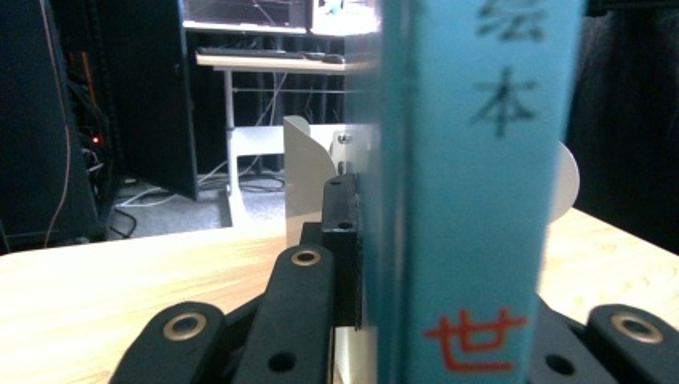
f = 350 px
How far into the scene is the rack @ (309, 172), counting from the camera (centimetres)?
Around 24.9 cm.
How far into the scene is the point at (55, 80), counting from the camera (centimetres)?
Around 101.1 cm.
How far into the scene is the point at (101, 53), counting from the camera (centimetres)?
Around 156.2 cm.
How far into the scene is the point at (143, 55), counting from the camera (centimetres)?
Around 143.4 cm.
How far into the scene is the point at (630, 316), counting from the camera (centimetres)?
Around 6.1 cm.
How far into the scene is the point at (130, 284), counting from the camera (centimetres)?
Around 33.8 cm.
Range to the point at (244, 178) (centimetres)?
Around 206.4 cm.
Tell me if the point at (316, 69) is beyond 100 cm from the camera. (Y/N)
Y.
